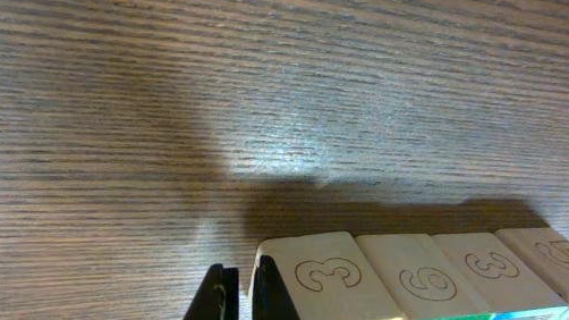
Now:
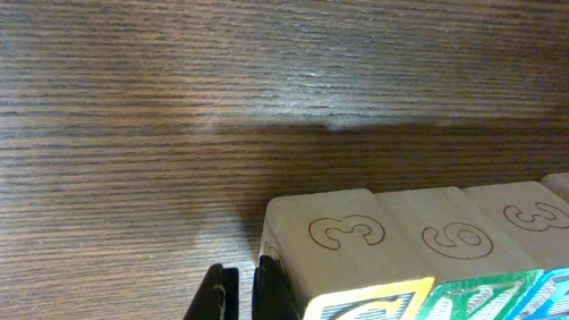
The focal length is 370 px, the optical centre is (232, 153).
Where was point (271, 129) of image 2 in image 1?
[266, 180]
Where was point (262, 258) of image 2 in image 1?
on the gripper
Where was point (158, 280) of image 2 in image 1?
[148, 308]
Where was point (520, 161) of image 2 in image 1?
[481, 213]
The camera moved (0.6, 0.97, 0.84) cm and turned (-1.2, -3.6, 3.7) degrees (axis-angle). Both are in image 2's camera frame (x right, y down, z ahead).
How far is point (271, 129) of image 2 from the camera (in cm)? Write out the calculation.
In image 1: (266, 180)
Lens distortion: small
Corrected for the turn = (266, 180) rotated by (1.2, 3.6, -3.7) degrees = (291, 169)
Shift in y = 169 - 129 = 40 px
Pixels from centre = 169 - 153 = 16 px
Depth = (focal length * move down - pixels from centre * move ahead) / shift = (370 * 0.97 - 16 * 0.84) / 40 = (358.9 - 13.44) / 40 = 345.46 / 40 = 8.6 cm
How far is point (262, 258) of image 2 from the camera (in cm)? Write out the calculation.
In image 1: it moves with the camera, so can't triangulate
Estimated depth ≈ 9.2 cm
